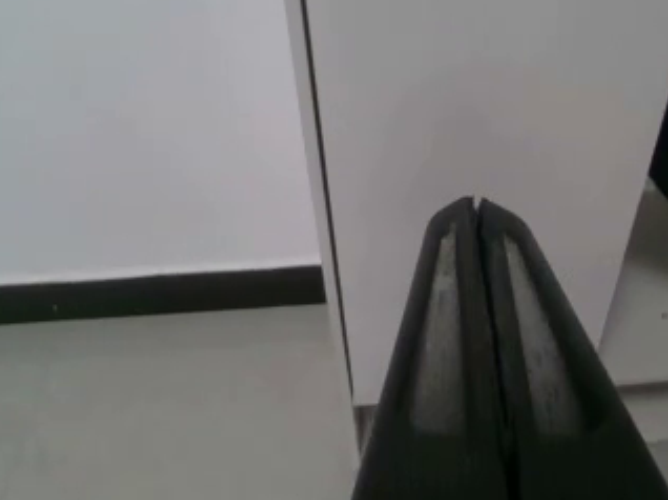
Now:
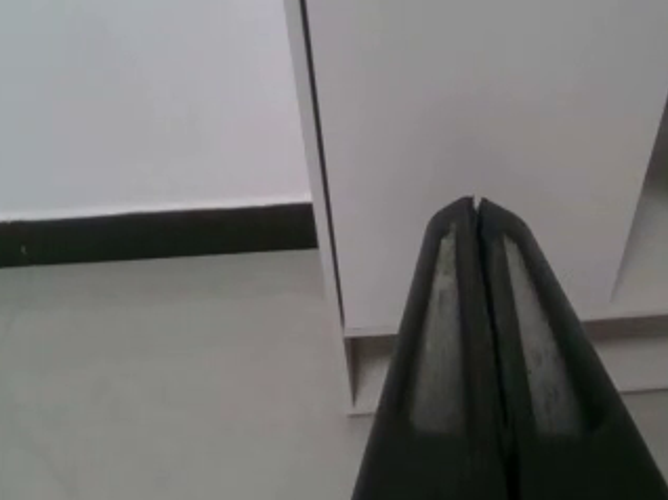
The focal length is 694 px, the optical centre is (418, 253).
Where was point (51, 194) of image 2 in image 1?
[83, 259]
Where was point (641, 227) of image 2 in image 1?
[620, 300]
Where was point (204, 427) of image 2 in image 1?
[225, 478]
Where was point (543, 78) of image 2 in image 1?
[527, 210]
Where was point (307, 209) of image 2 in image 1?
[317, 268]
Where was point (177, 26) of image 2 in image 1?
[202, 119]
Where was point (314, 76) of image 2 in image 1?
[332, 214]
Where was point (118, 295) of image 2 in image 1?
[143, 349]
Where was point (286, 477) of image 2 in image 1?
out of view
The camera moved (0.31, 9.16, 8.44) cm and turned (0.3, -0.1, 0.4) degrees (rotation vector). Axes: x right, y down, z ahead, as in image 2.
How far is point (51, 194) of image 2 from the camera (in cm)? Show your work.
Match in image 1: (83, 259)
Lens distortion: small
Corrected for the turn = (83, 259) rotated by (-0.3, 0.1, -0.4) degrees = (85, 265)
Parallax in y = 265 − 194 = 71 px
Pixels from centre = 265 − 253 = 12 px
Depth = (focal length × move down − pixels from centre × move ahead) ÷ parallax = (694 × 9.16 − 12 × 8.44) ÷ 71 = (6357.04 − 101.28) ÷ 71 = 6255.76 ÷ 71 = 88.1 cm
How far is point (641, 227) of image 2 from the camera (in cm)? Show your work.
Match in image 1: (620, 300)
Lens distortion: small
Corrected for the turn = (620, 300) rotated by (-0.3, 0.1, -0.4) degrees = (622, 302)
Parallax in y = 302 − 227 = 75 px
Pixels from centre = 302 − 253 = 49 px
Depth = (focal length × move down − pixels from centre × move ahead) ÷ parallax = (694 × 9.16 − 49 × 8.44) ÷ 75 = (6357.04 − 413.56) ÷ 75 = 5943.48 ÷ 75 = 79.2 cm
